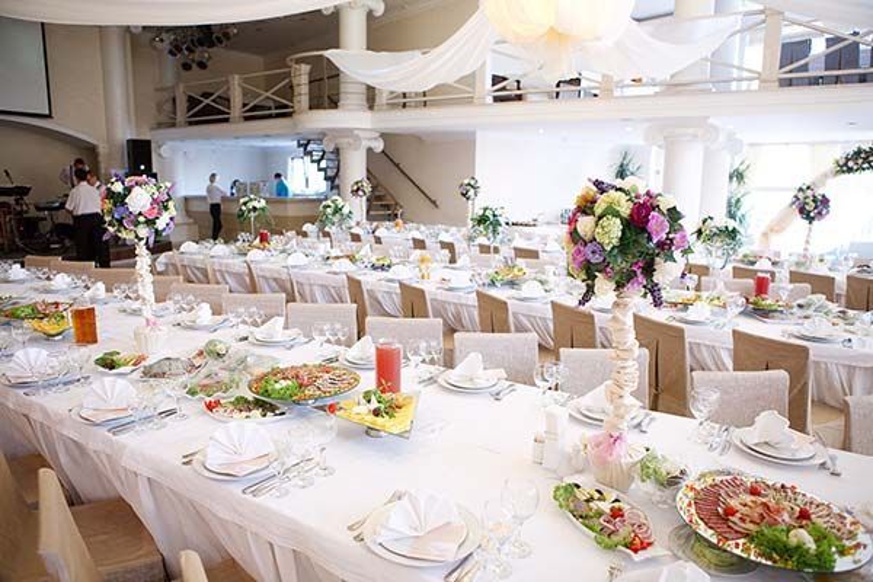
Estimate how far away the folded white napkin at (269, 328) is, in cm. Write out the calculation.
Edge pixels: (256, 336), (284, 317)
Physical span ≈ 19.2 cm
Span in pixels = √((284 - 256)² + (336 - 317)²) = 34 px
Focal length ≈ 630 px
Distance from the camera = focal length · physical span / span in pixels = 630 · 19.2 / 34 = 355.8 cm
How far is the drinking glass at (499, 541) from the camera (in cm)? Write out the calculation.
Edge pixels: (499, 500), (499, 581)
Physical span ≈ 20.0 cm
Span in pixels = 581 - 500 = 81 px
Distance from the camera = focal length · physical span / span in pixels = 630 · 20.0 / 81 = 155.6 cm
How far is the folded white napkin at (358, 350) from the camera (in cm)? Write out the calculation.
Edge pixels: (345, 352), (374, 352)
Physical span ≈ 14.2 cm
Span in pixels = 374 - 345 = 29 px
Distance from the camera = focal length · physical span / span in pixels = 630 · 14.2 / 29 = 308.5 cm
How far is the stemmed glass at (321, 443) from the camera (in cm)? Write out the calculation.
Edge pixels: (317, 410), (330, 474)
Physical span ≈ 21.4 cm
Span in pixels = √((330 - 317)² + (474 - 410)²) = 65 px
Distance from the camera = focal length · physical span / span in pixels = 630 · 21.4 / 65 = 207.4 cm
